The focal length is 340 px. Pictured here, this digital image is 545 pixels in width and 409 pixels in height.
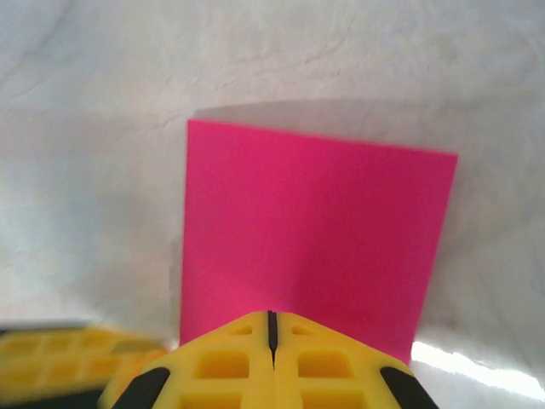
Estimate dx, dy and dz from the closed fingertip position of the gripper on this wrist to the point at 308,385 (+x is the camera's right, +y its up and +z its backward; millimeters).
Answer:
(6, 4, 35)

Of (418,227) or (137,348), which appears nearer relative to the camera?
(418,227)

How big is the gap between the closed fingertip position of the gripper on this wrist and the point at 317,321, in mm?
23

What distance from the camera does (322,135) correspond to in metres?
0.105

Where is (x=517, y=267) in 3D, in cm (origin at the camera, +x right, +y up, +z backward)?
(6.4, -1.6, -8.5)

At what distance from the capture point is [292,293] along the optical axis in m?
0.113

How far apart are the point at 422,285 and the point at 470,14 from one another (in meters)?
0.071

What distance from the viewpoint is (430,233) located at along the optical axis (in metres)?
0.091

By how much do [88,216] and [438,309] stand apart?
0.164m

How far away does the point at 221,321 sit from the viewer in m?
0.132

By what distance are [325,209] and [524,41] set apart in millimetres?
63

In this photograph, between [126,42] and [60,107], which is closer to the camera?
[126,42]

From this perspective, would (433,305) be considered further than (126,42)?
No

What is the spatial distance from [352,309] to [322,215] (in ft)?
0.101

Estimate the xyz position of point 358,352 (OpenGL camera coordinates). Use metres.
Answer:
(0.019, -0.030, -0.068)

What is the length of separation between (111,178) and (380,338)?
0.134m

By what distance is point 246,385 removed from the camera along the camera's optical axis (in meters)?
0.058

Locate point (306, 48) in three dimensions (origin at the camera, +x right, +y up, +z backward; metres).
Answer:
(0.012, 0.049, -0.103)

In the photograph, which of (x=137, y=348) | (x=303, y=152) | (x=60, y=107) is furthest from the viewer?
(x=60, y=107)

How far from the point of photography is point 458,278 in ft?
0.302

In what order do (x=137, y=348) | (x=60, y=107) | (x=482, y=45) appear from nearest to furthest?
(x=482, y=45)
(x=137, y=348)
(x=60, y=107)

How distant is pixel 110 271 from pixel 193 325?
0.060 meters

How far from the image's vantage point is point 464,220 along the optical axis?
0.292 feet

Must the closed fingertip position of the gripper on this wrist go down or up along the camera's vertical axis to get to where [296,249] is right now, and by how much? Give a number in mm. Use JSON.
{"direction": "up", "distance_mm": 21}

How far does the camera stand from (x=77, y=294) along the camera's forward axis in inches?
7.51

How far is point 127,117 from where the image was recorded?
147 mm

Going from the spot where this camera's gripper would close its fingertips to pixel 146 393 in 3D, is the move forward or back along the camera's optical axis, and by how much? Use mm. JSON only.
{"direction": "back", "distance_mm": 36}
